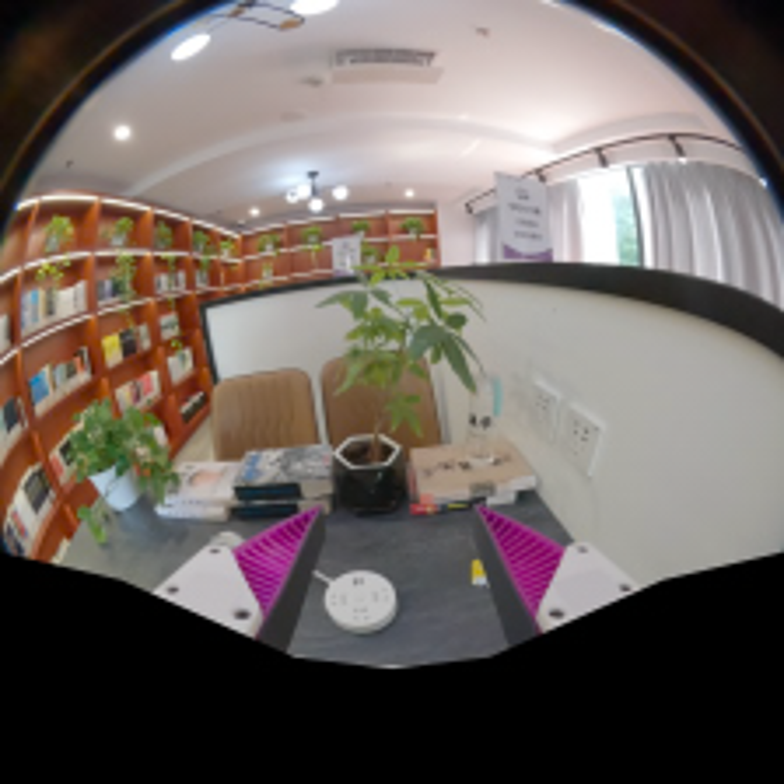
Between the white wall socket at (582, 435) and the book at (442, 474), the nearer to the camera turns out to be the white wall socket.
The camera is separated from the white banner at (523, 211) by 544 mm.
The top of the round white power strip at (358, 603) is 33 mm above the tabletop.
